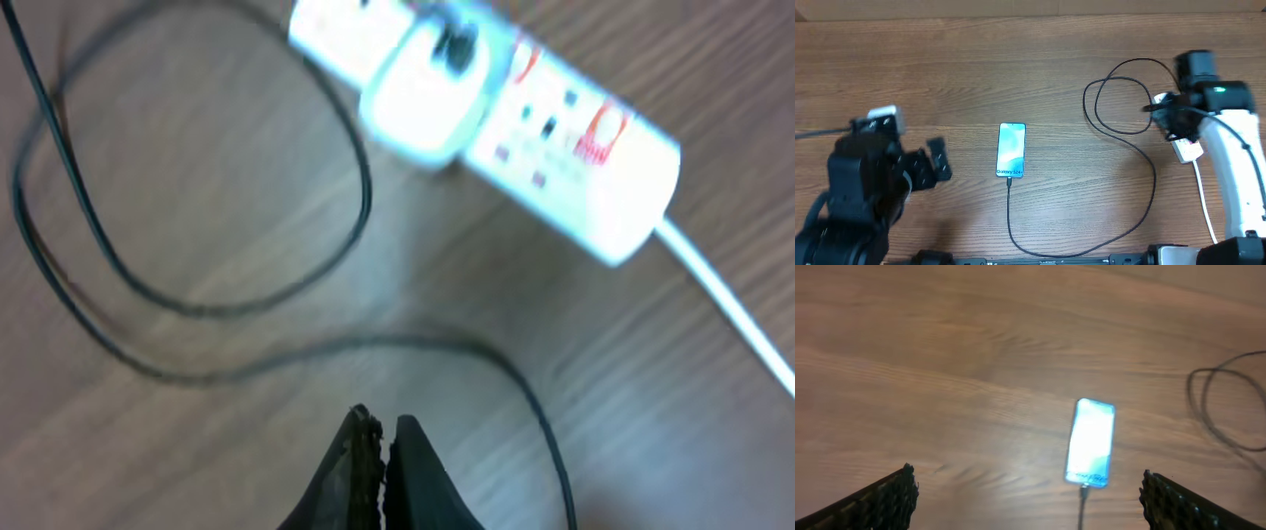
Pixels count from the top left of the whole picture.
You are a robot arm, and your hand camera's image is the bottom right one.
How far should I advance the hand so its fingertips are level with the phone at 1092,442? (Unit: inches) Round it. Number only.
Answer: 12
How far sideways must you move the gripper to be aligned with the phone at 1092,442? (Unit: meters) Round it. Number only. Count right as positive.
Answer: +0.12
